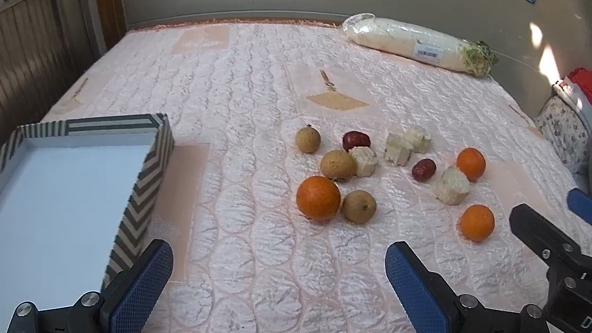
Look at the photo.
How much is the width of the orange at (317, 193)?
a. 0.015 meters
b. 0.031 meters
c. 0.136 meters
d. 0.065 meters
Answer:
b
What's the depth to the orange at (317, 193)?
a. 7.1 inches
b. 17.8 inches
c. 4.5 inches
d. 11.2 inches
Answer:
a
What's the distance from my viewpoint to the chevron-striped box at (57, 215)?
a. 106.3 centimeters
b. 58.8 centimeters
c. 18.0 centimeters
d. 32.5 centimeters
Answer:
c
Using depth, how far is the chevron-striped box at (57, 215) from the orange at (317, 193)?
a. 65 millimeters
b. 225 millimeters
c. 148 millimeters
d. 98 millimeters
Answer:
b
